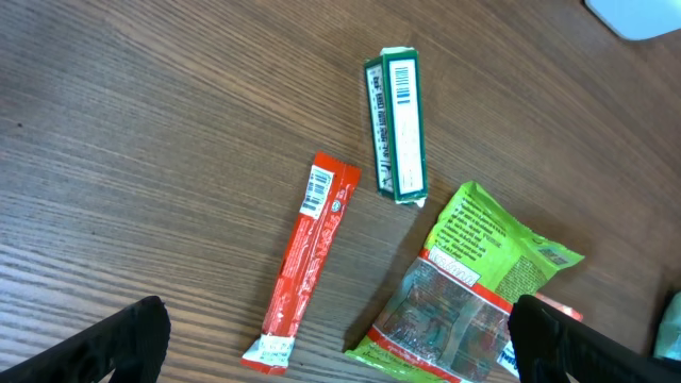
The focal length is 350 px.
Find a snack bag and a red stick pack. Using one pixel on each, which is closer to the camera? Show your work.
Snack bag: at (436, 339), depth ~ 27.1 cm
Red stick pack: at (334, 176), depth ~ 23.8 cm
Compare the depths: 23.8 < 27.1
Answer: red stick pack
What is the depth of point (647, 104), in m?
0.359
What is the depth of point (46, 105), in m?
0.177
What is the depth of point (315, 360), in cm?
26.0
